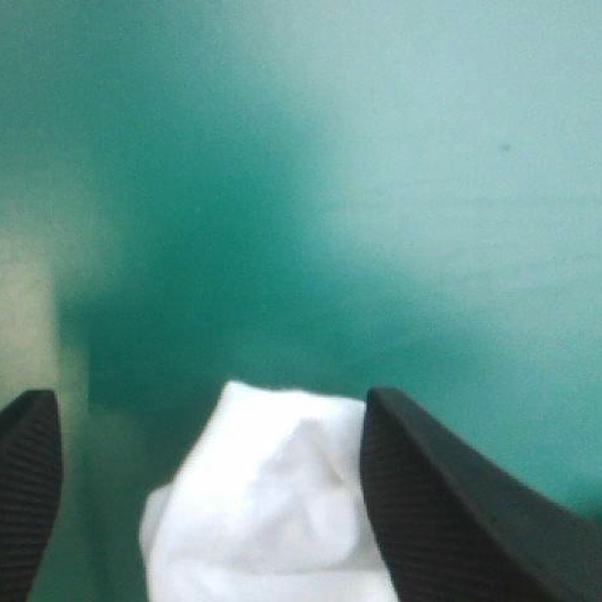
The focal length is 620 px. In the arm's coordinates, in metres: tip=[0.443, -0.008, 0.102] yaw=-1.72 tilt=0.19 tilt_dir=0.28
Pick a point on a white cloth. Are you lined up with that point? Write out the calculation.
White cloth: at (260, 519)
Spot straight below the gripper: (218, 428)
Error right in the picture ≈ 0.008 m
Error up in the picture ≈ -0.016 m
Picture right, in the arm's axes = (cos(yaw), sin(yaw)) = (cos(-1.72), sin(-1.72)) = (-0.149, -0.989)
Picture up, in the arm's axes = (-sin(yaw), cos(yaw)) = (0.989, -0.149)
Move = error right × picture right + error up × picture up = 0.008 × (-0.149, -0.989) + (-0.016) × (0.989, -0.149) = (-0.017, -0.006) m
Goal = tip + move = (0.443, -0.008) + (-0.017, -0.006) = (0.426, -0.014) m
Distance to move = √((-0.017)² + (-0.006)²) = 0.018 m
Lined up (within 0.02 m)? 0.018 < 0.02, so yes
